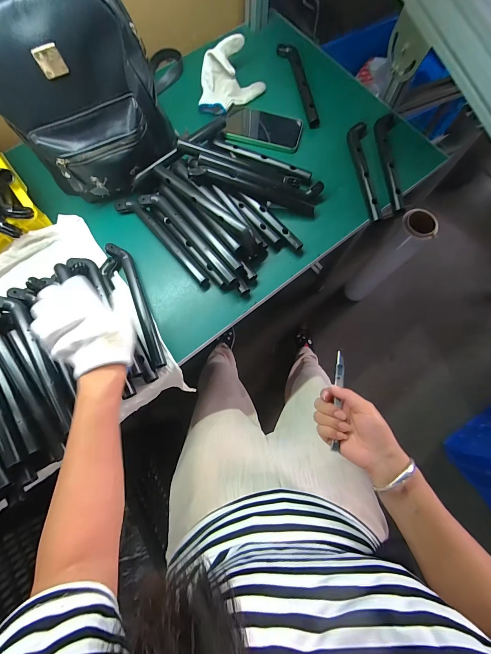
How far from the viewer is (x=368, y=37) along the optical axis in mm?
1052

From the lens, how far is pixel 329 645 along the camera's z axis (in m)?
0.206

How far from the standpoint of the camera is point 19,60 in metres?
0.349

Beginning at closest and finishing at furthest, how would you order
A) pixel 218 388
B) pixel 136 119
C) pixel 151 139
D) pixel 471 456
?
pixel 136 119, pixel 151 139, pixel 218 388, pixel 471 456

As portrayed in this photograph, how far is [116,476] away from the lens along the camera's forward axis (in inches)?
13.36

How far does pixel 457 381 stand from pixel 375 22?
1381 millimetres

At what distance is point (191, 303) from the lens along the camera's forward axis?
52.4 centimetres

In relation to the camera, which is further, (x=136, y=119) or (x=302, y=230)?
(x=302, y=230)

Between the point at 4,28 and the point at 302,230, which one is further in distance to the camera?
the point at 302,230

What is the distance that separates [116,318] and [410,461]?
0.423 m

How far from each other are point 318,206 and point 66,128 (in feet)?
1.459

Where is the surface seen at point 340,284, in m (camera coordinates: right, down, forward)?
(0.442, -0.196, 1.313)

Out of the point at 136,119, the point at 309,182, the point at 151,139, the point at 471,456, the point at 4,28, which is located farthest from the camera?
the point at 471,456

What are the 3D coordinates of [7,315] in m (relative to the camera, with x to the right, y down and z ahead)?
(-0.365, -0.017, 0.434)

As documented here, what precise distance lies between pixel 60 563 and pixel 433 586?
414 mm

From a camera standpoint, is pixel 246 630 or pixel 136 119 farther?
pixel 136 119

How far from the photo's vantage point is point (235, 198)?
0.553 m

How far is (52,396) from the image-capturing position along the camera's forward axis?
0.413m

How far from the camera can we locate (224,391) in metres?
0.688

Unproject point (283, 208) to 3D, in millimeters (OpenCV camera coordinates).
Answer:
(76, -240, 570)

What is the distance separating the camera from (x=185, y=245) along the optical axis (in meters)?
0.527

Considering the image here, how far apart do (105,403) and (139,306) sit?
0.205 m

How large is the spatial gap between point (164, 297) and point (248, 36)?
67.0 cm
